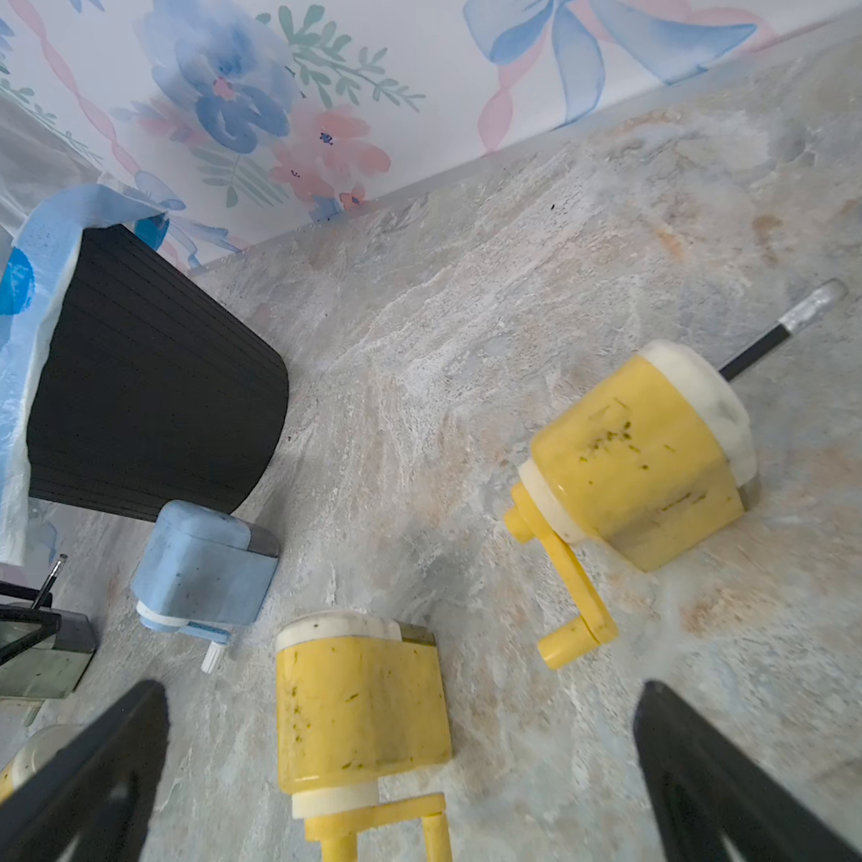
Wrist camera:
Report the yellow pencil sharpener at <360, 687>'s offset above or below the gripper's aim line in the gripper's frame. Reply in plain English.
For the arm to point straight at the yellow pencil sharpener at <360, 687>, its up/down shift in gripper coordinates is 9.3 centimetres down.

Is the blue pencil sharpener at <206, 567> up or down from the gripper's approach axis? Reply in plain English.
For pointing at the blue pencil sharpener at <206, 567>, the required vertical shift in the gripper's frame is down.

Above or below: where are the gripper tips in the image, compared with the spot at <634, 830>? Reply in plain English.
In the image, the gripper tips are above the spot at <634, 830>.

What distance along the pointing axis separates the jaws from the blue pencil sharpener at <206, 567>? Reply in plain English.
Counting only the direction the gripper points, the blue pencil sharpener at <206, 567> is ahead of the jaw tips by 18.4 centimetres.

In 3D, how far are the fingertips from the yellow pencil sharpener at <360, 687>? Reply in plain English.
The distance from the fingertips to the yellow pencil sharpener at <360, 687> is 12.1 centimetres.

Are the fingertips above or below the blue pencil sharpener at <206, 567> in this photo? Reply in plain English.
The fingertips appear below the blue pencil sharpener at <206, 567> in the photo.

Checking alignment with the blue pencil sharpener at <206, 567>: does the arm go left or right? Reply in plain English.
With respect to the fingers, the blue pencil sharpener at <206, 567> is located on the left.

